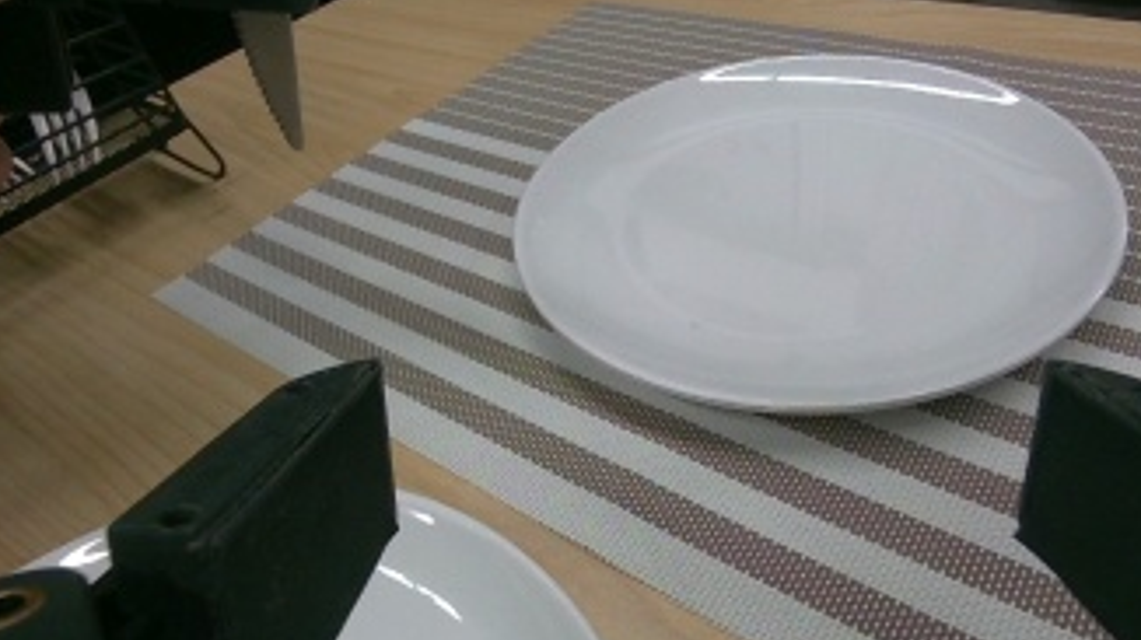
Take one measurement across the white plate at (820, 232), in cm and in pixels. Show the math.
Actual span: about 19.3 cm
Opposite edges: (516, 234), (1125, 234)
Span in the image = 1125 - 516 = 609 px
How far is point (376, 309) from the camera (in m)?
0.279
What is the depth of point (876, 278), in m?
0.248
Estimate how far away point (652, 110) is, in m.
0.325
